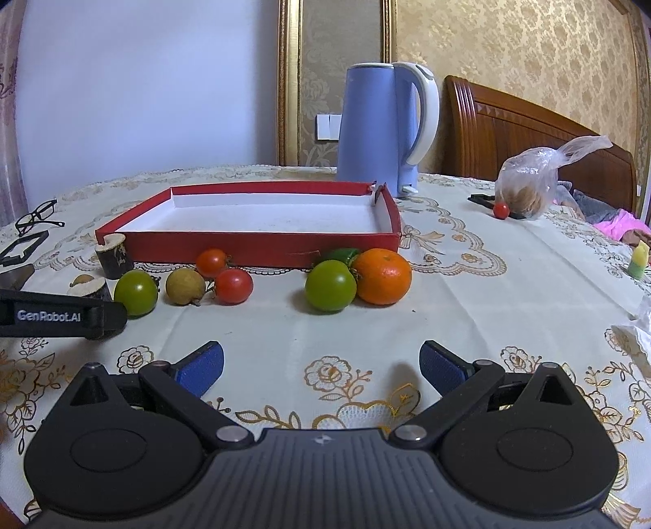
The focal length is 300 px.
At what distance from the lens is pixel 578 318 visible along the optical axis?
0.189m

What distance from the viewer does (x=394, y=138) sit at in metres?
0.441

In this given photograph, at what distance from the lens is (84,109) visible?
784 mm

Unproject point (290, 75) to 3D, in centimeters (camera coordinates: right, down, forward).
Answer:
(-10.0, -62.7, 82.4)

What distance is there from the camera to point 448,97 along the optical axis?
959mm

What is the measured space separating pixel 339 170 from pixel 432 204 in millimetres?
176

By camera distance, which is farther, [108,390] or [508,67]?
[508,67]

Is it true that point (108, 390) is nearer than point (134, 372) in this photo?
Yes

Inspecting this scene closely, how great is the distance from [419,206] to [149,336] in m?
0.402

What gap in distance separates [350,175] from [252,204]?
17.8cm

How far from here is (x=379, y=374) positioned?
6.11 inches

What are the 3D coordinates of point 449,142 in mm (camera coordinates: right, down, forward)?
(486, -493, 1014)

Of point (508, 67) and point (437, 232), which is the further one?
point (508, 67)

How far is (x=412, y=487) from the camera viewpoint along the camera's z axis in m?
0.041

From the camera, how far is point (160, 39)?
744mm

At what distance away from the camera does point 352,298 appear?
0.201 m

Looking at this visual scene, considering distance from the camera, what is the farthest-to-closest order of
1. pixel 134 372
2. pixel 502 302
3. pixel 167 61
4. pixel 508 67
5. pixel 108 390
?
pixel 508 67 > pixel 167 61 > pixel 502 302 > pixel 134 372 > pixel 108 390

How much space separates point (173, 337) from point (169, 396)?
12.2 cm

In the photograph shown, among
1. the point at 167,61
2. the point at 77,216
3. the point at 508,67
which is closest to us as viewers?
the point at 77,216

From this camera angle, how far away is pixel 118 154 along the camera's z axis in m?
0.907

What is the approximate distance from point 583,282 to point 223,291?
14.06 inches

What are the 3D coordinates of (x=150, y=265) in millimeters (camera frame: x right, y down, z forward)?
(-169, -6, 266)

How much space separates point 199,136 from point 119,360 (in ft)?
3.331
